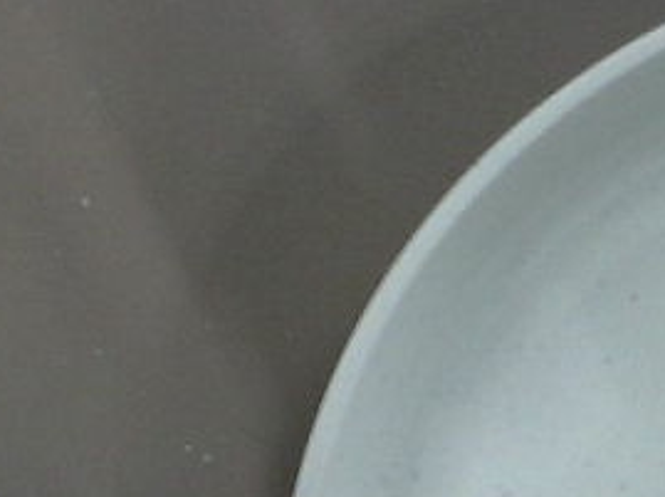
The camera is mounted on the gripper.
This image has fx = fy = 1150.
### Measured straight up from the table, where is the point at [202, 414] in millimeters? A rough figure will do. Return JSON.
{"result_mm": 0}

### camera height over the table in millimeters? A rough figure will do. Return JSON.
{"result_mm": 175}

